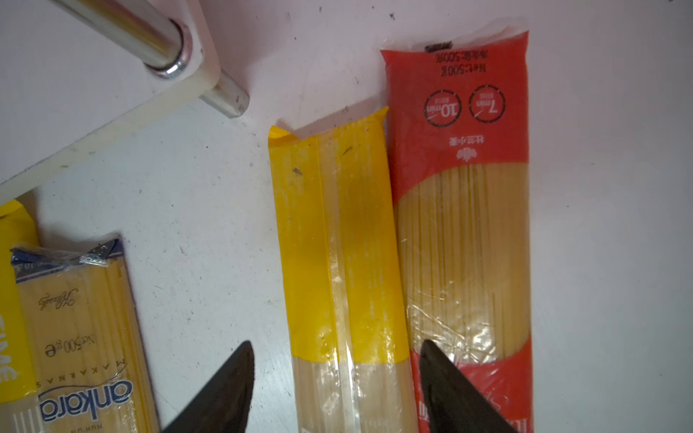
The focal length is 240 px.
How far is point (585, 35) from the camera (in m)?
0.16
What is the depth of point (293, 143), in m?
0.17
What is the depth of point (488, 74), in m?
0.14
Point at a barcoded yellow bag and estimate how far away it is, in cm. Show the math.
Pixel: (330, 176)
Edge pixels: (283, 281), (398, 270)
Size in pixels = √((398 − 283)² + (281 − 270)²) = 116 px
Physical size ≈ 7.9 cm
Depth = focal length × physical size / size in pixels = 240 × 7.9 / 116 = 16.3 cm
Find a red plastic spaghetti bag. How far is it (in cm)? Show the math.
Pixel: (458, 91)
Edge pixels: (397, 234), (528, 232)
Size in pixels = √((528 − 397)² + (234 − 232)²) = 131 px
Physical size ≈ 7.6 cm
Depth = focal length × physical size / size in pixels = 240 × 7.6 / 131 = 13.9 cm
